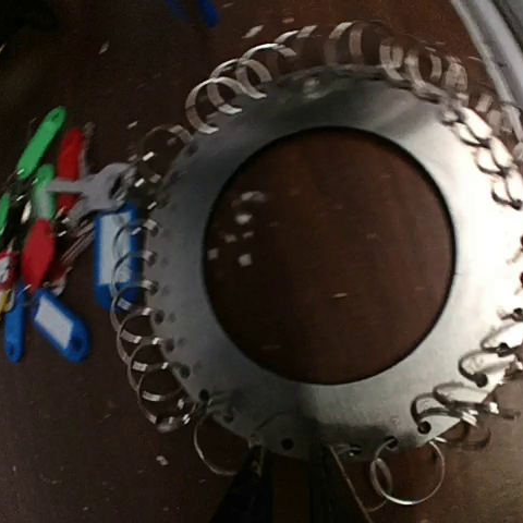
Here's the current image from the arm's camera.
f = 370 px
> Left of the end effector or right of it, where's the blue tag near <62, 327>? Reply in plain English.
Left, that's it.
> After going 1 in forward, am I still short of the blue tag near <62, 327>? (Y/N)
Y
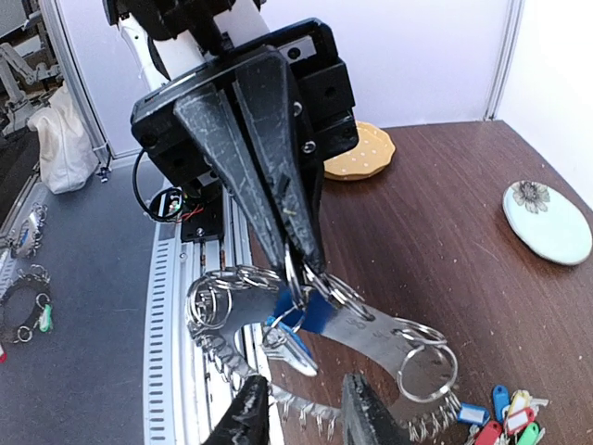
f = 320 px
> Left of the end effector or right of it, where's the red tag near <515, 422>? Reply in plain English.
Right, that's it.
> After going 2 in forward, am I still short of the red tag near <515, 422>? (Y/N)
Y
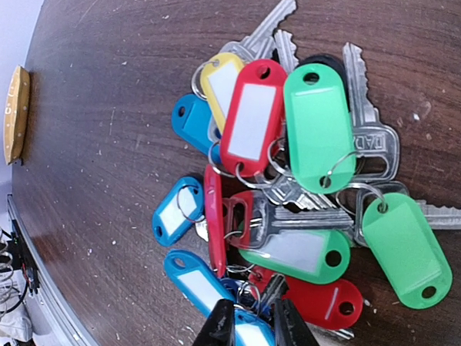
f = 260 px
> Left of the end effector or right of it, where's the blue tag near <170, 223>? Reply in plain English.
Left, that's it.
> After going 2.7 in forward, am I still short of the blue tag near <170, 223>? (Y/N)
N
